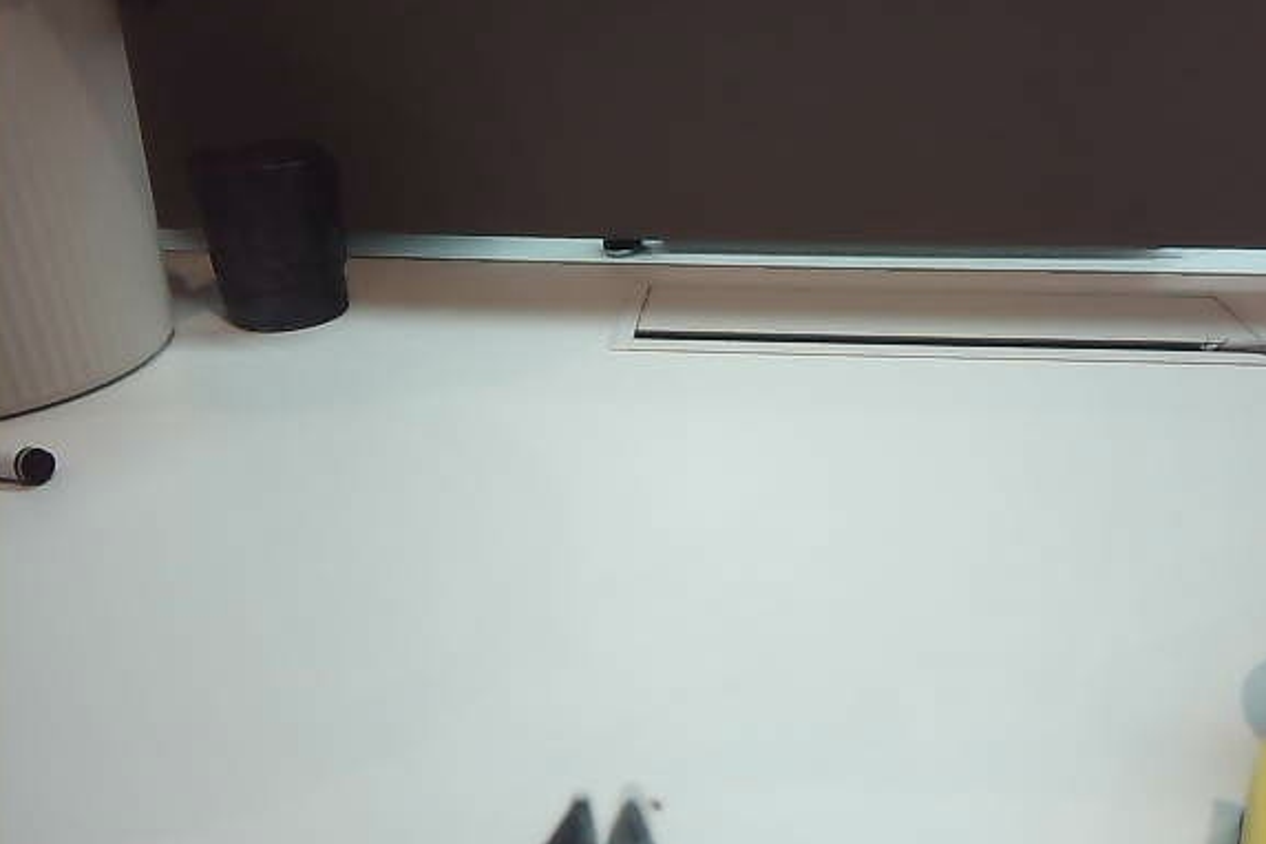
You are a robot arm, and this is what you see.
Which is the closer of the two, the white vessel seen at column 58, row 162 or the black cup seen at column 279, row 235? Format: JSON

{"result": "white vessel"}

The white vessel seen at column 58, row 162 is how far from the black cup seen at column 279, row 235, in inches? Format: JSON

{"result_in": 4.7}

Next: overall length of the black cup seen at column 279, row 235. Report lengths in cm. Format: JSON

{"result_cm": 10.9}

